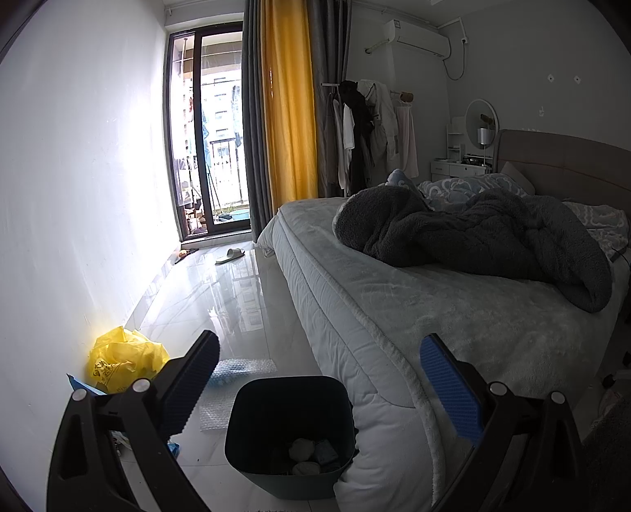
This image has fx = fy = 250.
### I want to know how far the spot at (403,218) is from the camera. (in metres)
0.553 metres.

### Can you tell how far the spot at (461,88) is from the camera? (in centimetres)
200.9 centimetres.

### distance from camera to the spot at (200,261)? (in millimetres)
1888 millimetres.

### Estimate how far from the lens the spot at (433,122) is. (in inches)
90.9 inches.

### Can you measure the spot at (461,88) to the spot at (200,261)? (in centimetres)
321.2 centimetres.

